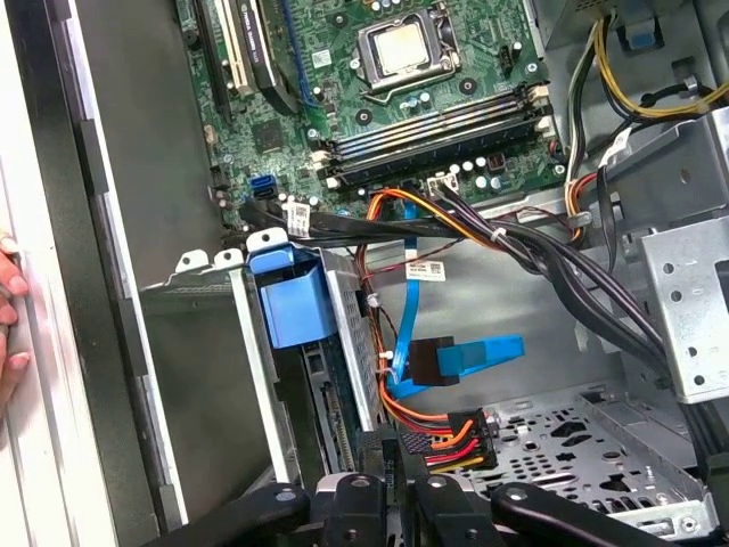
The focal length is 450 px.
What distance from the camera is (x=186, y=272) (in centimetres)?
19.2

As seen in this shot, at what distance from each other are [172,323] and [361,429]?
122mm

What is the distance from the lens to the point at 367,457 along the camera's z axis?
0.136 m

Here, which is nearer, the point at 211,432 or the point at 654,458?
the point at 654,458

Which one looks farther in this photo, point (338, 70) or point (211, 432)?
point (338, 70)

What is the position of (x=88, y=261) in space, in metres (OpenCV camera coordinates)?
(-0.109, -0.007, 0.178)

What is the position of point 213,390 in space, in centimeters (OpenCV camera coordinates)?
(-8.8, 6.5, 26.6)

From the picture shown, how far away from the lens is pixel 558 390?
319mm

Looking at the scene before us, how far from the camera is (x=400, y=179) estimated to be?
31.4 centimetres

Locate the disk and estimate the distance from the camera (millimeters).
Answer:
[321, 382], 186 millimeters

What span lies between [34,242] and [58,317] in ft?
0.225

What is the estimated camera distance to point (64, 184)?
18.0 centimetres

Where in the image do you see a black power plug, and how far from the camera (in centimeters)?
(484, 441), 18.5 centimeters

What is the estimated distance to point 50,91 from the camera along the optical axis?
181 millimetres

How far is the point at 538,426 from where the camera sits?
0.938 feet

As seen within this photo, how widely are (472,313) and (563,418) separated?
0.091 meters

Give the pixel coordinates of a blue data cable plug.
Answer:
(473,357)

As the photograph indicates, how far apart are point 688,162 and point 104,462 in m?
0.259

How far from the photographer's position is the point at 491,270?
327 mm

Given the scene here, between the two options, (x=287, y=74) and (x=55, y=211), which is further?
(x=287, y=74)
